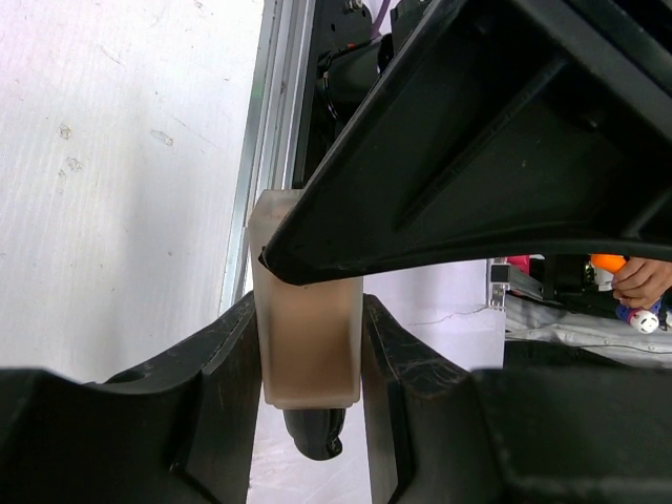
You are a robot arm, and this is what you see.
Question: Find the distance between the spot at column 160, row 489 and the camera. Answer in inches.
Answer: approx. 2.5 in

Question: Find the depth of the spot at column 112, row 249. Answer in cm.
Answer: approx. 21.8 cm

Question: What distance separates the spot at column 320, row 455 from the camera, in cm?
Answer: approx. 15.5 cm

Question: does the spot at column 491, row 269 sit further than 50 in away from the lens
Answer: no

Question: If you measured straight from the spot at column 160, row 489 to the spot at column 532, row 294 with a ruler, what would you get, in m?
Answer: approx. 0.937 m

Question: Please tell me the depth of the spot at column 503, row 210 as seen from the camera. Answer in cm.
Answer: approx. 9.6 cm

